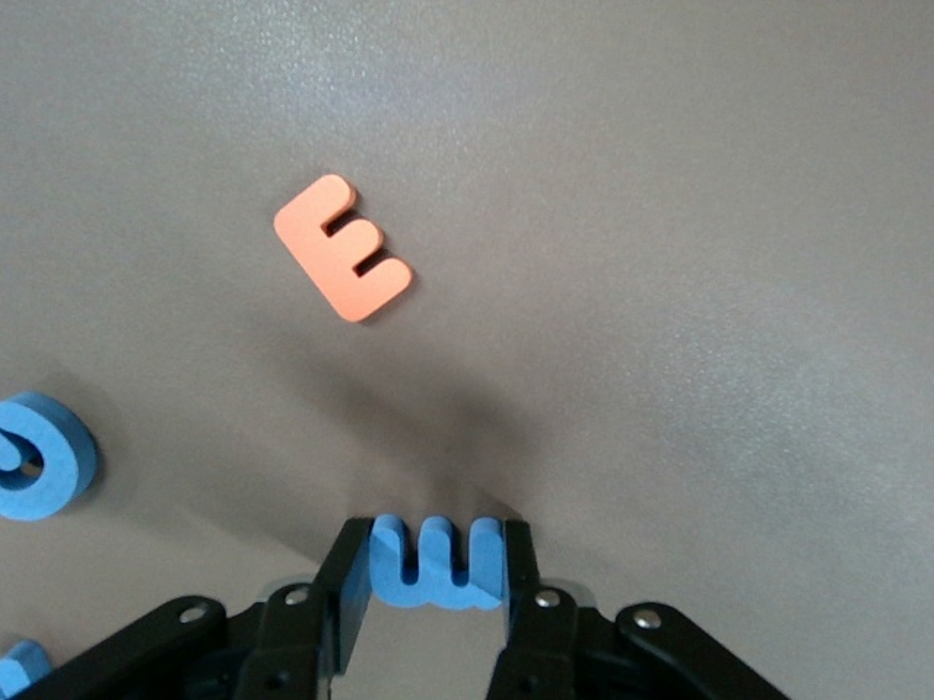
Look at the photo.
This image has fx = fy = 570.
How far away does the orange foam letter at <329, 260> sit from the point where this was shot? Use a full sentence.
The camera is separated from the orange foam letter at <329, 260> by 13.3 centimetres.
